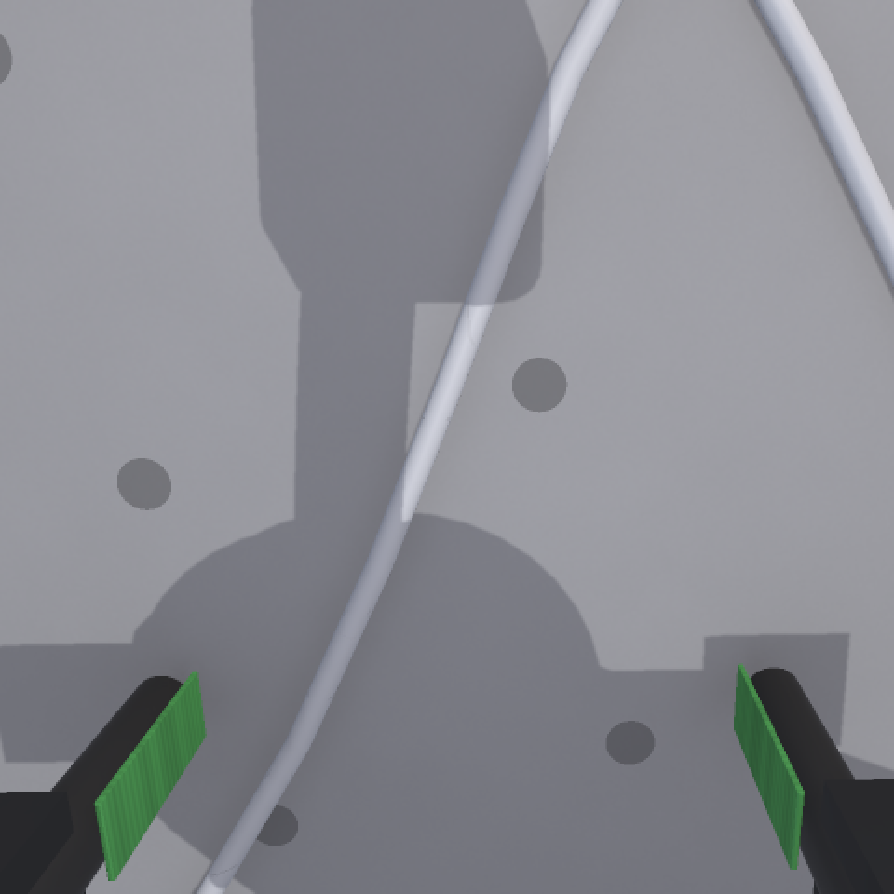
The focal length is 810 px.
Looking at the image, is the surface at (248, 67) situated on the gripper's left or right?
Left
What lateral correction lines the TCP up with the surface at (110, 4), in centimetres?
Left 4.4 centimetres
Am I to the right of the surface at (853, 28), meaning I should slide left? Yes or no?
No
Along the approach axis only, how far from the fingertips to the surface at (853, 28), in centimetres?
0.6 centimetres
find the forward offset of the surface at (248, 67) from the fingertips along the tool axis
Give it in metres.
0.005 metres
